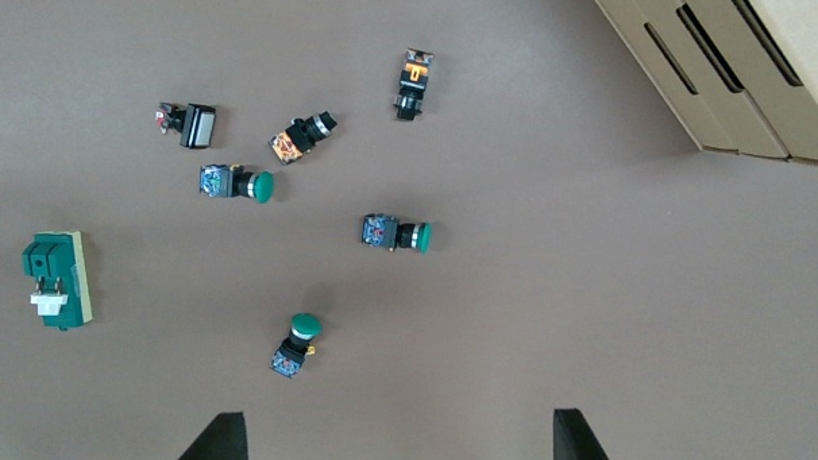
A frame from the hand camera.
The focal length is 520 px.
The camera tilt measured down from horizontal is 77 deg.
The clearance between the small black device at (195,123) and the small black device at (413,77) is 0.208 m.
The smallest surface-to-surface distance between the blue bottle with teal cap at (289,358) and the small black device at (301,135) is 0.187 m.
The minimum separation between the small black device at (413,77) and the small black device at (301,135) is 0.069 m.
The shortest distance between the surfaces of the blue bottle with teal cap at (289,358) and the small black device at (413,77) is 0.267 m.
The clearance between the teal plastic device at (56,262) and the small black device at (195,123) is 0.173 m.
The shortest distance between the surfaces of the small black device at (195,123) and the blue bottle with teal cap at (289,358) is 0.228 m.
